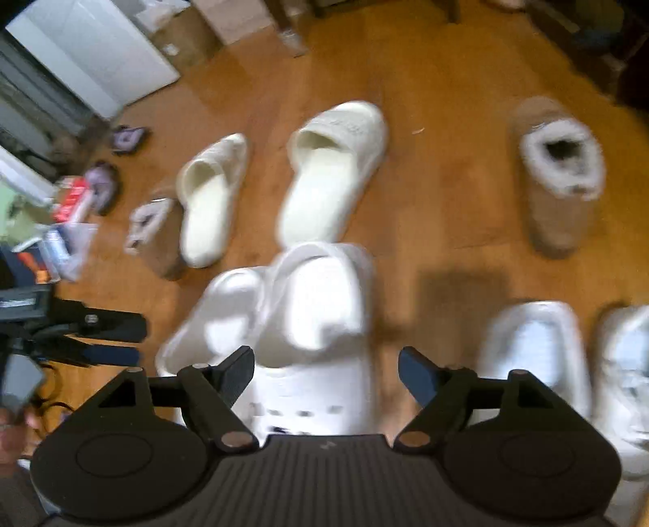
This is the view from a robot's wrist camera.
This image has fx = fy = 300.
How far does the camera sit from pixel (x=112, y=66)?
Close to 92.8 cm.
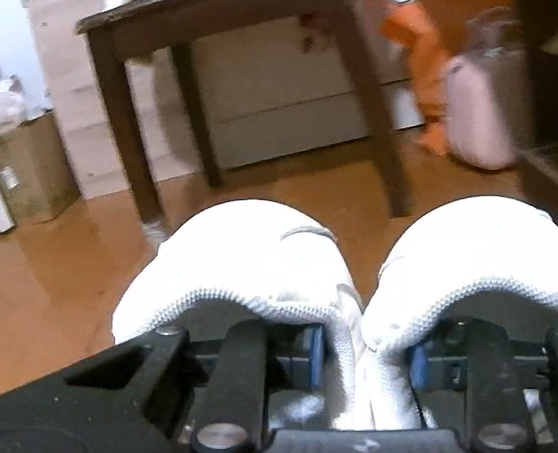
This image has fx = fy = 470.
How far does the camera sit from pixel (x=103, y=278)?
Close to 77.6 cm.
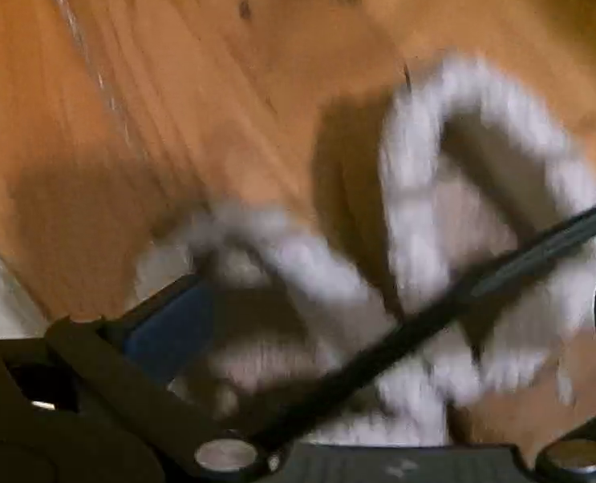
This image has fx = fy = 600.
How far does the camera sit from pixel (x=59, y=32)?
Close to 29.7 cm.
